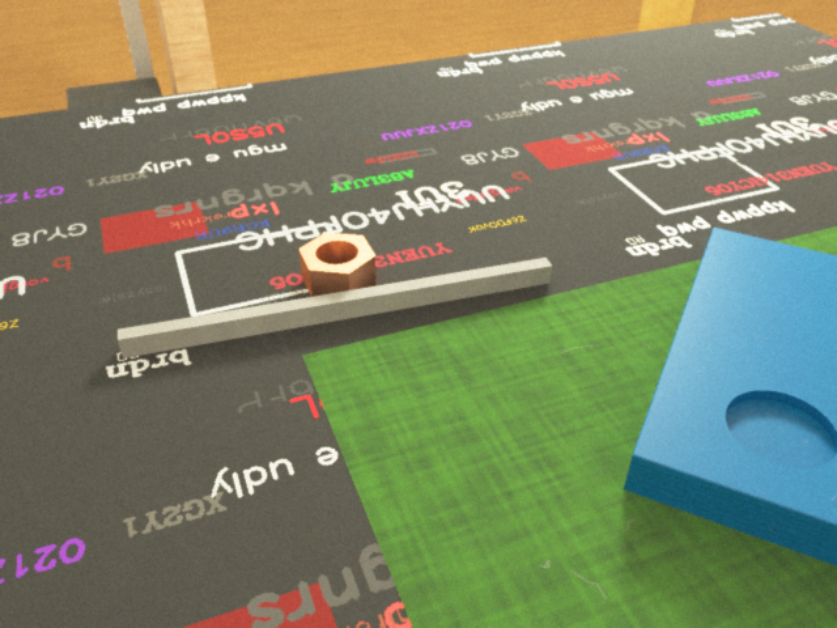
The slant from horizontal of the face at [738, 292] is 0°.
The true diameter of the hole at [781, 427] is 2 in.
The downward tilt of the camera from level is 38°.
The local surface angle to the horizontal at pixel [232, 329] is 90°.
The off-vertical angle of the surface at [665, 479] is 0°.
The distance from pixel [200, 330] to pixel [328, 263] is 4 in.
